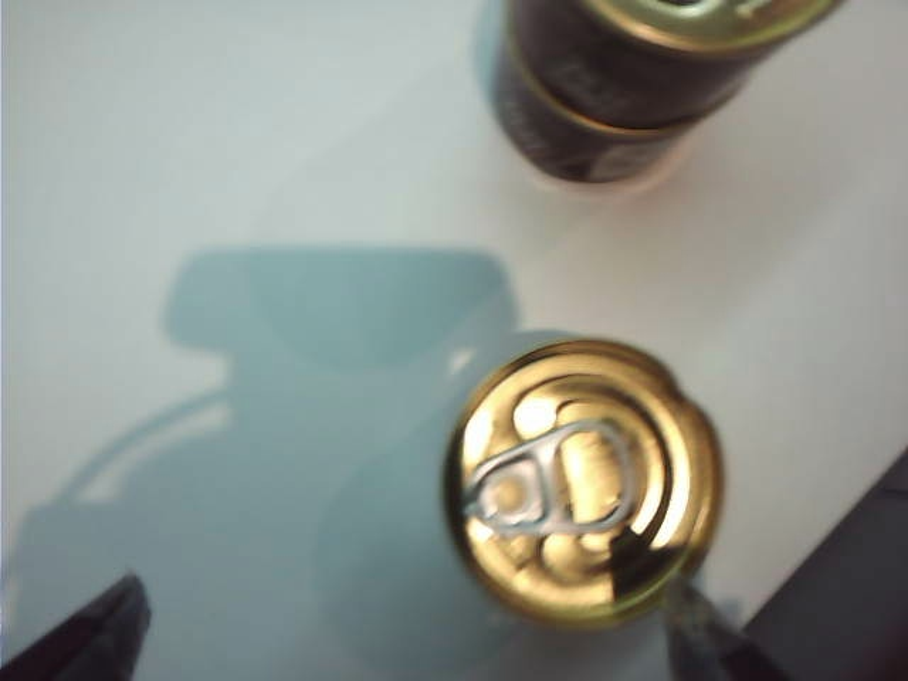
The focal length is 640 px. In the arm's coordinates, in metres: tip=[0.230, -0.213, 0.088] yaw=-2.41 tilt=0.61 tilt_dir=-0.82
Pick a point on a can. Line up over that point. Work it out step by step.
Can: at (585, 467)
Going straight down, the gripper lands at: (429, 522)
Gap right in the picture ≈ 0.032 m
Gap up in the picture ≈ 0.017 m
Picture right, in the arm's axes = (cos(yaw), sin(yaw)) = (cos(-2.41), sin(-2.41)) = (-0.744, -0.668)
Picture up, in the arm's axes = (-sin(yaw), cos(yaw)) = (0.668, -0.744)
Move = gap right × picture right + gap up × picture up = 0.032 × (-0.744, -0.668) + 0.017 × (0.668, -0.744) = (-0.012, -0.034) m
Target = tip + move = (0.230, -0.213) + (-0.012, -0.034) = (0.218, -0.247) m
Length of the move = √((-0.012)² + (-0.034)²) = 0.036 m
Lined up before moving (within 0.02 m)? 0.036 ≥ 0.02, so no
